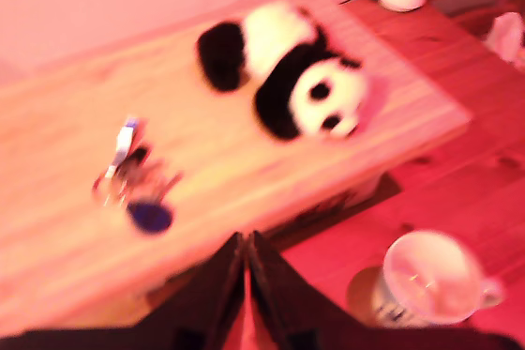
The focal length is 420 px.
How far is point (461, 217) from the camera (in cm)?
51.1
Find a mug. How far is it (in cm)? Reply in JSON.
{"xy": [432, 282], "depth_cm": 42.3}
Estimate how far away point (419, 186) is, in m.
0.540
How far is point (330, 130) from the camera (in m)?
0.391
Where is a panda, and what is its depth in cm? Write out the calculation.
Pixel: (311, 93)
Endpoints: (254, 107), (325, 34)
Size in the image = sqrt((325 - 254)^2 + (107 - 34)^2) = 102 px
Real size ≈ 10.0 cm
Distance from the camera = focal length * real size / size in the image = 420 * 10.0 / 102 = 41.2 cm
